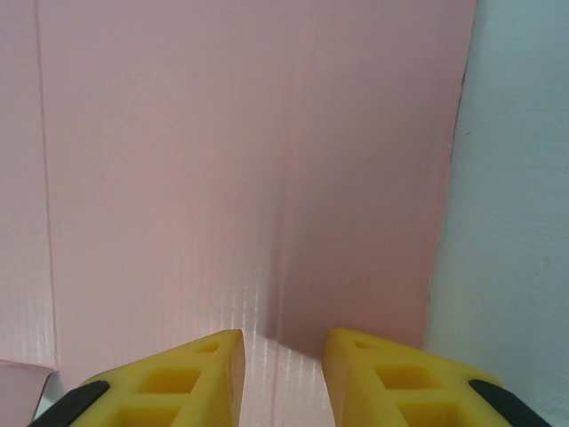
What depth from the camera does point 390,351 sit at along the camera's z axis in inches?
2.98

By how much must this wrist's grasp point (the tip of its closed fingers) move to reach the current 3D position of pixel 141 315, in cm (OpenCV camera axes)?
(-4.6, -0.4, 1.4)

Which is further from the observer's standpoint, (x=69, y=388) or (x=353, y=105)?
(x=69, y=388)

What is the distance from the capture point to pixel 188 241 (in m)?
0.097

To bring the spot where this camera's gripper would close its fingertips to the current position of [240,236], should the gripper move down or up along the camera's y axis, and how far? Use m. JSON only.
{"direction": "up", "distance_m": 0.030}

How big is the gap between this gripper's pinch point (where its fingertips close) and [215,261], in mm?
30

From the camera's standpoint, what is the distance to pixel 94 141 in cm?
10.6

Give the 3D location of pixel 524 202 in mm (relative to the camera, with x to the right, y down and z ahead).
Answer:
(48, -2, 69)

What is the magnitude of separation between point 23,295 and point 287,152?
0.380ft

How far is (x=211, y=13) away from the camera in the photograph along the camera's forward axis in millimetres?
88

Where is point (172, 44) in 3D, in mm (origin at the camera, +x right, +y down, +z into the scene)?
(-30, -45, 92)

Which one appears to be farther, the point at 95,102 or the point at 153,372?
the point at 95,102

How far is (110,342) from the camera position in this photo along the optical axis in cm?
11.5

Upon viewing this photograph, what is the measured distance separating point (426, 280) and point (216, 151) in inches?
2.36

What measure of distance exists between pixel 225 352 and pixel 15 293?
102mm

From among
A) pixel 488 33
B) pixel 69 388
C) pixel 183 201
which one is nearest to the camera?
pixel 488 33

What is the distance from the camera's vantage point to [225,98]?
89 millimetres

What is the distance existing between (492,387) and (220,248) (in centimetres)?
6.7

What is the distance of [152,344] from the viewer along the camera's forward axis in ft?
0.357

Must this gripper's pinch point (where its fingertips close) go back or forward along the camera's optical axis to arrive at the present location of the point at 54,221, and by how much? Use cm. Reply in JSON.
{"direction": "forward", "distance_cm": 2.3}

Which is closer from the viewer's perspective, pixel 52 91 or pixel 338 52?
pixel 338 52

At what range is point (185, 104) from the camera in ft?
0.304

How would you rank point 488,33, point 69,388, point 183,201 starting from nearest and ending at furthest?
point 488,33 < point 183,201 < point 69,388

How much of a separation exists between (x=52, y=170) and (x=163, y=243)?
0.049 m

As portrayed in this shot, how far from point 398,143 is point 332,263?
3.1cm

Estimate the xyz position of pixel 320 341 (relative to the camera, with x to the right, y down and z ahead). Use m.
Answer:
(0.009, 0.033, 0.089)

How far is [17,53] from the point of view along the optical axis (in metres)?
0.114
